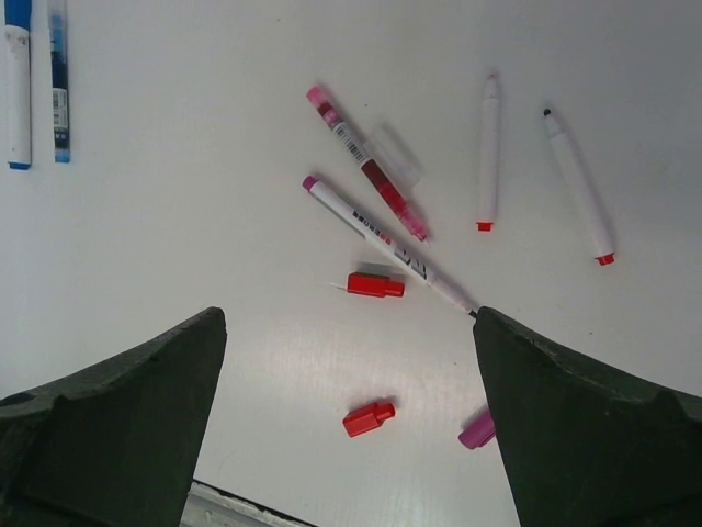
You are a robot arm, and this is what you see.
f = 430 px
Could you work out the distance between the metal rail near (221, 505) and the magenta cap near (477, 430), in cm?
21.7 cm
Estimate the true distance between the magenta pen near (365, 163) and the surface at (163, 266). I need it in cm.
18.0 cm
What distance separates the magenta pen near (365, 163) from the camera, in cm?
25.5 cm
Could you figure out which of the metal rail near (221, 505) and the magenta cap near (477, 430) is farther away?
the metal rail
